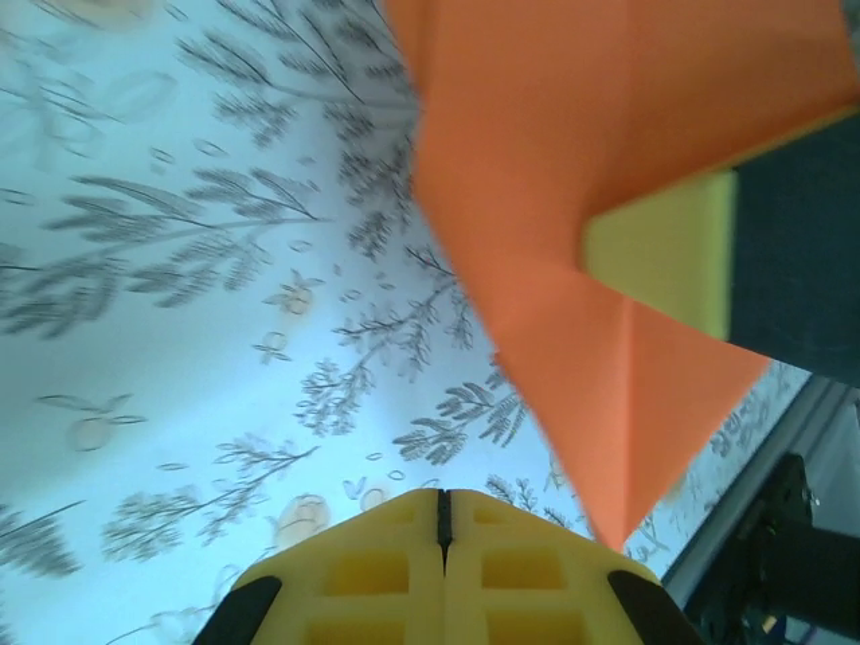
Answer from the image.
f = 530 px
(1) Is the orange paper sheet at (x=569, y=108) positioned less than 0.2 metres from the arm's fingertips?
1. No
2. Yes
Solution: 2.
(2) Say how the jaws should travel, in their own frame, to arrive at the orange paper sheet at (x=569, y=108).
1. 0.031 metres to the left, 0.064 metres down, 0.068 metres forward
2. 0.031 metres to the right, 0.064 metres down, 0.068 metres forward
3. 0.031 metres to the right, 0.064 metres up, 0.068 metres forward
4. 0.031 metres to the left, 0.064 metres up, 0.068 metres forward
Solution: 3.
